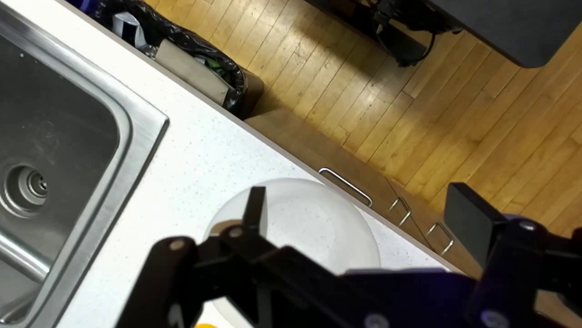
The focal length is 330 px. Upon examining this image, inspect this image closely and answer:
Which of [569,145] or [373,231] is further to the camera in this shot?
[569,145]

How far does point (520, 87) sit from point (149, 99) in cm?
128.1

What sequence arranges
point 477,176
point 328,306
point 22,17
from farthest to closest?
point 477,176 → point 22,17 → point 328,306

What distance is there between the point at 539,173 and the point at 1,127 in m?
1.62

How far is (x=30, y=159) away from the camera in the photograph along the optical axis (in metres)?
0.62

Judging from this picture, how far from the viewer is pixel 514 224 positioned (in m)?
0.11

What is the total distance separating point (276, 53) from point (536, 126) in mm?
1006

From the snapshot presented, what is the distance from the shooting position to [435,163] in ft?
4.25

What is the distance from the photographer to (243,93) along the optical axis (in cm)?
78.9

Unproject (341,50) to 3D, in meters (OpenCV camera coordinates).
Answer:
(0.176, -0.409, 1.238)

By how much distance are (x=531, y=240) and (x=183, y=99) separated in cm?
40.7

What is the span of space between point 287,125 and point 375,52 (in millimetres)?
551

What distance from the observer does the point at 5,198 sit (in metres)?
0.65

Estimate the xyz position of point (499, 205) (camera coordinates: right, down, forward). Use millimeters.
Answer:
(811, 180, 1315)

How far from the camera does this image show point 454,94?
1.23 m

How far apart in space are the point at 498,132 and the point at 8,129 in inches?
56.68

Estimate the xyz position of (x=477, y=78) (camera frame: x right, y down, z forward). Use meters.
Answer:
(0.669, -0.299, 1.209)

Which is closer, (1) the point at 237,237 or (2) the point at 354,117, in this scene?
(1) the point at 237,237

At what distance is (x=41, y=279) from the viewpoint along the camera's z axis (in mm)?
624

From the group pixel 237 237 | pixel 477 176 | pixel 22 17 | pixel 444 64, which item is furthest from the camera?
pixel 477 176

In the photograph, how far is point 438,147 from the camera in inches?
50.45

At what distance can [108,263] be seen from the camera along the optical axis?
48.8 cm

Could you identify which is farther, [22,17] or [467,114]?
[467,114]
